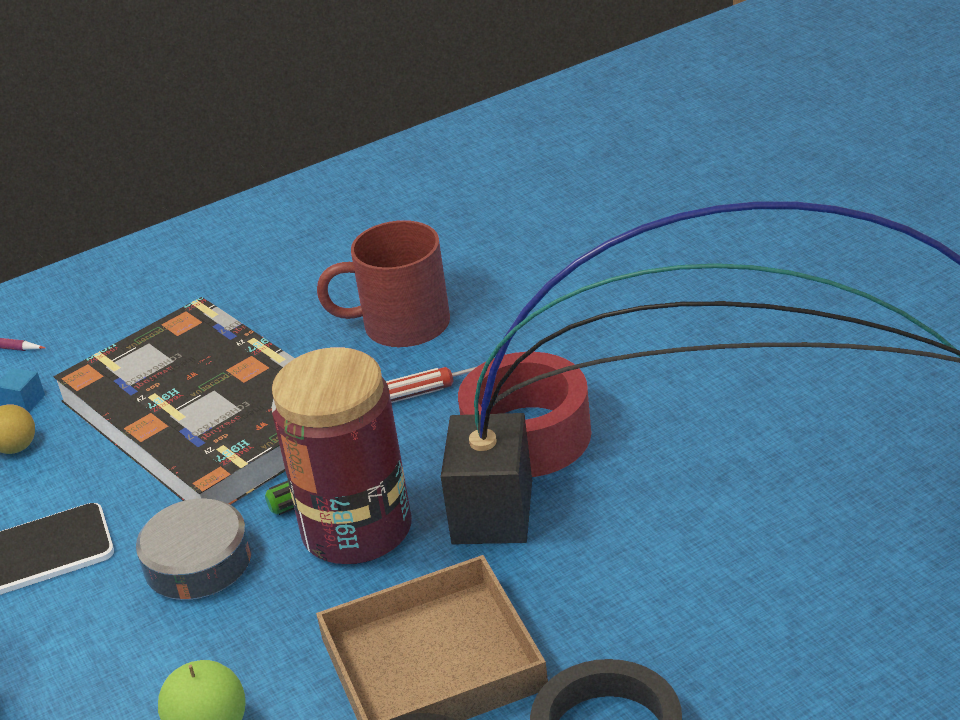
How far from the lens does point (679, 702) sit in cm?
110.3

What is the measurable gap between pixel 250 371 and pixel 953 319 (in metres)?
0.617

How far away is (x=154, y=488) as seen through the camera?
4.521 ft

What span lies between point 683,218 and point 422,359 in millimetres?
384

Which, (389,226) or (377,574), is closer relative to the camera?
(377,574)

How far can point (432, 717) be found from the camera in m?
1.084

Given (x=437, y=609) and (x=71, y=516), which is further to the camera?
(x=71, y=516)

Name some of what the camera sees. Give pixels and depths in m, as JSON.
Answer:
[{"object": "mug", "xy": [395, 292], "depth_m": 1.465}, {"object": "tray", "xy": [433, 647], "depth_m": 1.195}]

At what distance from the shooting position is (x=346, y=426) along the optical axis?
1198mm

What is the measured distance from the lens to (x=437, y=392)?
56.76 inches

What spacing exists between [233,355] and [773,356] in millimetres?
475

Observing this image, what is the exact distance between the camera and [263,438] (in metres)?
1.370

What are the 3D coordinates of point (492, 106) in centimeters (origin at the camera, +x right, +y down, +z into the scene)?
(1.4, -28.4, 185.1)

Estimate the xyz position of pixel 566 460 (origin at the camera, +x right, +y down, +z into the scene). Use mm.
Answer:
(70, 82, 1341)

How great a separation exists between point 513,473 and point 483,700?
0.588ft

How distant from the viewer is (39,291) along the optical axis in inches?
64.67

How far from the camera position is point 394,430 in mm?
1243
